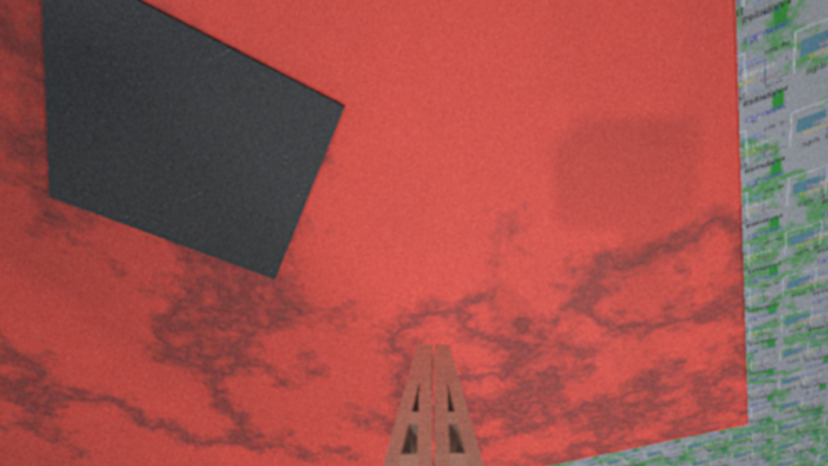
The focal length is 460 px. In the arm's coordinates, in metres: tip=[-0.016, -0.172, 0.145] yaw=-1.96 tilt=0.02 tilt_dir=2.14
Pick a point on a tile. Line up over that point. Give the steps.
Tile: pixel (174, 125)
Spot straight below the gripper: (437, 172)
Error right in the picture ~ -0.114 m
Error up in the picture ~ 0.021 m
Picture right, in the arm's axes = (cos(yaw), sin(yaw)) = (cos(-1.96), sin(-1.96)) = (-0.379, -0.925)
Picture up, in the arm's axes = (-sin(yaw), cos(yaw)) = (0.925, -0.379)
Move = error right * picture right + error up * picture up = -0.114 * (-0.379, -0.925) + 0.021 * (0.925, -0.379) = (0.063, 0.097) m
Goal = tip + move = (-0.016, -0.172) + (0.063, 0.097) = (0.047, -0.075) m
Length of the move = sqrt(0.063**2 + 0.097**2) = 0.116 m
Lined up already (within 0.02 m)? 0.116 >= 0.02, so no
